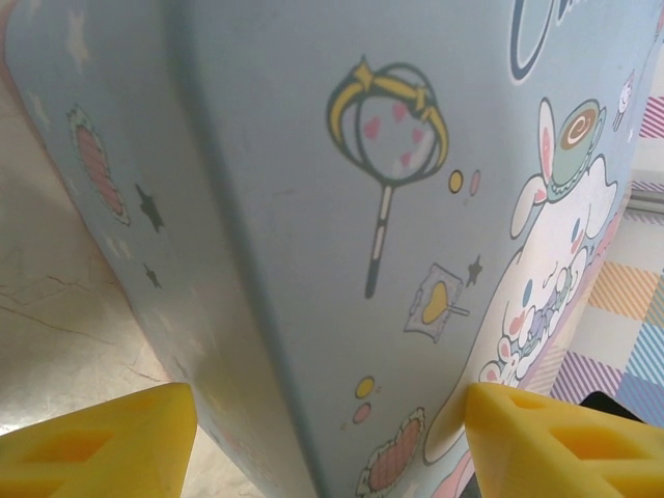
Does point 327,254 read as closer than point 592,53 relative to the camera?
Yes

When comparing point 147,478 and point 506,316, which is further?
point 506,316

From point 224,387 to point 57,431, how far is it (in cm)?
2.9

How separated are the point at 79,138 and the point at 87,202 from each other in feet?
0.07

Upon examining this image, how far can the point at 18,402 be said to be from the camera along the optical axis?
0.09 metres

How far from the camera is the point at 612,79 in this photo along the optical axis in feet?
0.33

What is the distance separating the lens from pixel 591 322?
69.4cm

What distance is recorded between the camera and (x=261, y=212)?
42mm

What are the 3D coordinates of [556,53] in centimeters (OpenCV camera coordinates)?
(4.1, -3.5, 7.2)

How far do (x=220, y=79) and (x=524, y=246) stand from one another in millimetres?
76

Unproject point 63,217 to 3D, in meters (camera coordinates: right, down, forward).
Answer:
(-0.058, -0.007, 0.090)

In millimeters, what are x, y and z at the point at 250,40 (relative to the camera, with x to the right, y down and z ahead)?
(-7, -19, 37)

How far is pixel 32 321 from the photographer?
9.1 cm

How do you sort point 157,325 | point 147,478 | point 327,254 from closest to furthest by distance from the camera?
point 327,254, point 147,478, point 157,325

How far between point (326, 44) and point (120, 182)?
37mm

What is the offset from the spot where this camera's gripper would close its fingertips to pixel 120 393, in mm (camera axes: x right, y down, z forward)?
(-57, 4, 18)

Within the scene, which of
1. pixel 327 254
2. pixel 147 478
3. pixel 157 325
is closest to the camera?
pixel 327 254

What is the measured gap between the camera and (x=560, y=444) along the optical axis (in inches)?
2.49

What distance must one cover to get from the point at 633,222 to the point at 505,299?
2.678ft

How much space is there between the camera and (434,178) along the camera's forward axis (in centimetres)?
5.7

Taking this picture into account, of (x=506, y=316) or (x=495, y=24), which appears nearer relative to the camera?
(x=495, y=24)

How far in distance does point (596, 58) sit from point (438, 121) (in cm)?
5.9

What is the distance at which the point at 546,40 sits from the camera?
2.65 inches

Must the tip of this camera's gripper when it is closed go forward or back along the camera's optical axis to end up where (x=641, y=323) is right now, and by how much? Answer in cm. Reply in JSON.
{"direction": "forward", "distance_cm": 56.5}

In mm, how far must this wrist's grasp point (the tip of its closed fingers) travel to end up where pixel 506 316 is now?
46

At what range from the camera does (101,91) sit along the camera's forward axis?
4.8 centimetres

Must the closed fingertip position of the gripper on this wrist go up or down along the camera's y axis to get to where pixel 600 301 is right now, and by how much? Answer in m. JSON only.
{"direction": "down", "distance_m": 0.053}
